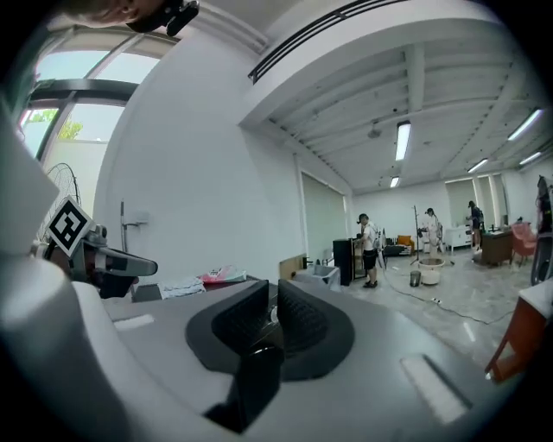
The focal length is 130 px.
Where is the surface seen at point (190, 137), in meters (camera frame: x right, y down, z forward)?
(-0.752, -0.704, 0.958)

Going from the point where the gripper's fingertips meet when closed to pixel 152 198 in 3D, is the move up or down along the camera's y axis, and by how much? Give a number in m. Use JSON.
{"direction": "up", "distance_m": 0.178}

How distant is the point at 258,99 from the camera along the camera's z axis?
1.111 m

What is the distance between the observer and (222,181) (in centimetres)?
116.6

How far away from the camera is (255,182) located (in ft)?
4.782

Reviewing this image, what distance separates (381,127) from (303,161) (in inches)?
59.45

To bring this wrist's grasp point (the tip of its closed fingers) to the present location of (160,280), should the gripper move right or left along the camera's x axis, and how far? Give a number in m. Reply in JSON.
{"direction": "left", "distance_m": 0.798}

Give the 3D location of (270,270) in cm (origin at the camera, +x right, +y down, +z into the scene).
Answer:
(-4.5, 64.0, 144.6)

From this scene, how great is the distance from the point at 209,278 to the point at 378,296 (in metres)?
2.733

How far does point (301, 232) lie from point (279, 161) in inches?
45.31

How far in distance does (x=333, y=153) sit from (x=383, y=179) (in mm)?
2434

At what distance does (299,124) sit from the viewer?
1735mm

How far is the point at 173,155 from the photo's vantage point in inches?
33.52

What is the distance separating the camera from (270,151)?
1.719 meters

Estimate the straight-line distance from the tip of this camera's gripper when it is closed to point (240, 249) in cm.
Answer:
118.8

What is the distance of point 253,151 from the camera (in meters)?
1.494

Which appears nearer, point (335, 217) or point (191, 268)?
point (191, 268)

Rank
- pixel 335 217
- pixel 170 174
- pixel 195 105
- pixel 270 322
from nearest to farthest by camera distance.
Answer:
pixel 270 322 < pixel 170 174 < pixel 195 105 < pixel 335 217

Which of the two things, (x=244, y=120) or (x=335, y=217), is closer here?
(x=244, y=120)

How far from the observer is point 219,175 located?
1151 millimetres

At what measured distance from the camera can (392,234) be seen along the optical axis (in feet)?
11.701

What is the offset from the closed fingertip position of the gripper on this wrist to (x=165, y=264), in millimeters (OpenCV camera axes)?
(-768, 299, 636)

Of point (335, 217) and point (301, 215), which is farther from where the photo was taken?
point (335, 217)

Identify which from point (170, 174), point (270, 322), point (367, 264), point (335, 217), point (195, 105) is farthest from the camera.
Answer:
point (335, 217)

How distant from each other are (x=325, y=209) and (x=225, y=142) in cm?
277.7

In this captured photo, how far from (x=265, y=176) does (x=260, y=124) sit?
72.2 cm

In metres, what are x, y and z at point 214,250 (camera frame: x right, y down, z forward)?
(-0.502, 0.300, 1.033)
